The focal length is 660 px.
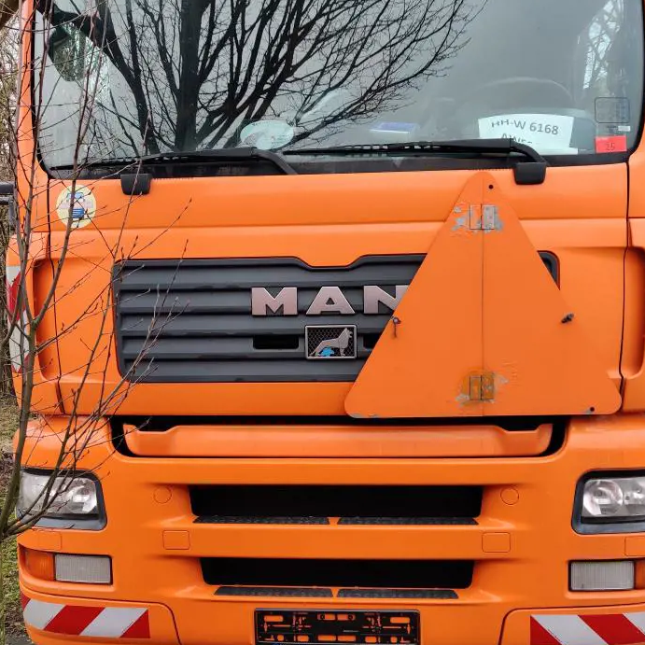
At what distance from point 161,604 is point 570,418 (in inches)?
60.4

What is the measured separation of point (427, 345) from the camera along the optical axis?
220 centimetres

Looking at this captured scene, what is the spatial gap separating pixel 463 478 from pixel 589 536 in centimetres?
45

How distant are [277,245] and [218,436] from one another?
0.69 metres

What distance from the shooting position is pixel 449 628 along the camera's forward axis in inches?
86.7

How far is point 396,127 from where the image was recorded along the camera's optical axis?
2.38 metres

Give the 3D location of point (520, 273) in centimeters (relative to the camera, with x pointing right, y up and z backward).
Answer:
(64, 16, -216)

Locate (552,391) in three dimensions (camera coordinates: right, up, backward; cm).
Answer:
(75, -23, -218)

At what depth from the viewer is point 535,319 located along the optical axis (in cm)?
217

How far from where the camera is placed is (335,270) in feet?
7.32

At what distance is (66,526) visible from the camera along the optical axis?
2.33m

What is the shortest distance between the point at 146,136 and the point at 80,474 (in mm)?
1213

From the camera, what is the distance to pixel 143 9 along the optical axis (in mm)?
2452

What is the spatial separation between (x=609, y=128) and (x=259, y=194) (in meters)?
1.24

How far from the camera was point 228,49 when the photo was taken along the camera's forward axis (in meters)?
2.43

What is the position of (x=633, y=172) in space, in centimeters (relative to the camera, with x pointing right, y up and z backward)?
(104, 50, -222)

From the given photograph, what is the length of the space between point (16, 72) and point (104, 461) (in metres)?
1.29

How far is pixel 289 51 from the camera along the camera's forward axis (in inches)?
95.5
